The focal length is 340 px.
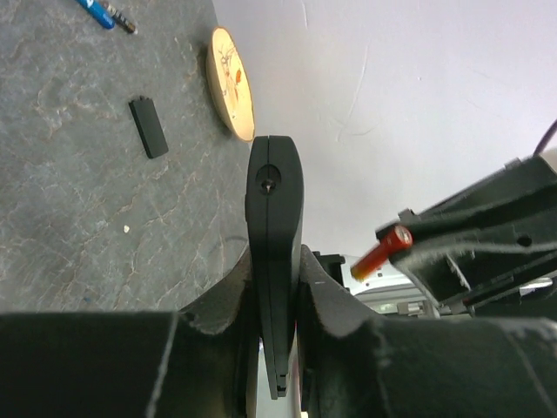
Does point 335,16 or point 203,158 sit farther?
point 335,16

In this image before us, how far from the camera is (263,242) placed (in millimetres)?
77

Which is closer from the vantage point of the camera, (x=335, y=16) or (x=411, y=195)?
(x=335, y=16)

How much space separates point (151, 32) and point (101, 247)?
264 mm

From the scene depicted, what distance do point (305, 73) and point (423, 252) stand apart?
0.610 metres

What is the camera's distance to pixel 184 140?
16.73 inches

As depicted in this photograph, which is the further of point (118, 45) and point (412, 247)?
point (118, 45)

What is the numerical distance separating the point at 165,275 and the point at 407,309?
3.006 ft

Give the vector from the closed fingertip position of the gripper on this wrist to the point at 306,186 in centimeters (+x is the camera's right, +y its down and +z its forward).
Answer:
(5.5, -7.2, 63.9)

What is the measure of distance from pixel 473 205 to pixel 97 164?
0.266 m

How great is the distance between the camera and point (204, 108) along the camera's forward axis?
0.504 meters

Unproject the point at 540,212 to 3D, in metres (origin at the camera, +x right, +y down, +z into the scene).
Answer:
(0.147, 0.002, 0.193)

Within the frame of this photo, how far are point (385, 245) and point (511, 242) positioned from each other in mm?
75

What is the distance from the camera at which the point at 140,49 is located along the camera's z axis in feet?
1.163

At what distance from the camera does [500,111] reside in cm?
68.6

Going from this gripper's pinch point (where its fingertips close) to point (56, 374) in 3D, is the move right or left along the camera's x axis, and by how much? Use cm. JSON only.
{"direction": "left", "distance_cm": 1.8}

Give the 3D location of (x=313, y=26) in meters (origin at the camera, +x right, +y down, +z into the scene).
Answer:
(0.059, -0.361, 0.667)

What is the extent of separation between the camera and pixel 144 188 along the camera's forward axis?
1.051 ft

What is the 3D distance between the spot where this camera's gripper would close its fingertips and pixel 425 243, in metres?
0.077

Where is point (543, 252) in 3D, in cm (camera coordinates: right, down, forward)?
(15.2, 2.5, 19.8)

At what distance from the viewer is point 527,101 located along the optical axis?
2.212ft

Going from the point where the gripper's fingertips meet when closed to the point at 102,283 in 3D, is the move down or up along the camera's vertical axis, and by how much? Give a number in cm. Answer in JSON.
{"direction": "down", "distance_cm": 3.5}

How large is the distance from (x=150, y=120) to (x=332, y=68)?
0.465 m

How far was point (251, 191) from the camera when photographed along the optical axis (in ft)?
0.261

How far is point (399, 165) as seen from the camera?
0.752 meters

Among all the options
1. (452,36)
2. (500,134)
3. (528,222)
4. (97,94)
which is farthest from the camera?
(500,134)

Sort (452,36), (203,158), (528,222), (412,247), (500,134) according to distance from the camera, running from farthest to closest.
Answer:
(500,134), (452,36), (203,158), (528,222), (412,247)
